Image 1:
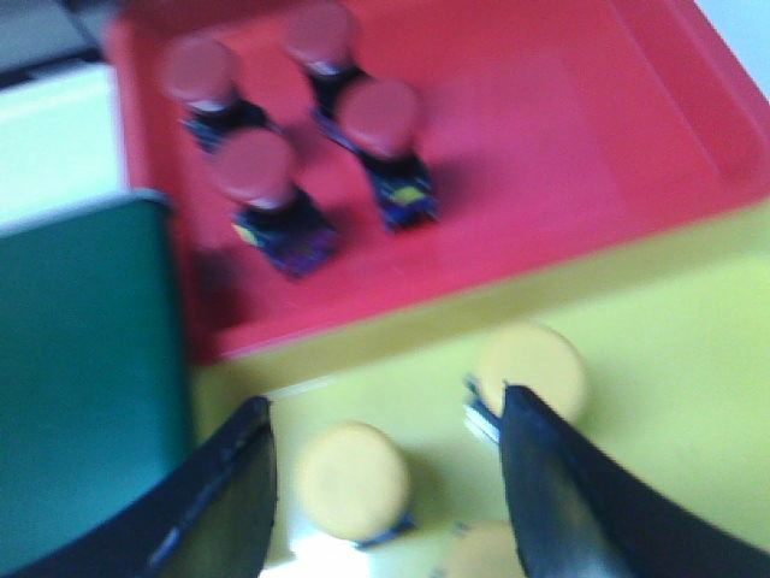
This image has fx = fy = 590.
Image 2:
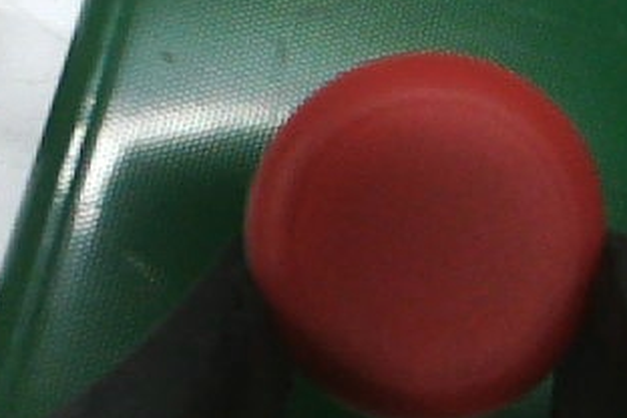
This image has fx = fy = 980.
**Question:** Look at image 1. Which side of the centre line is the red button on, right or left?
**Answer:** left

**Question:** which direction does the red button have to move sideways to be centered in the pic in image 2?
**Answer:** left

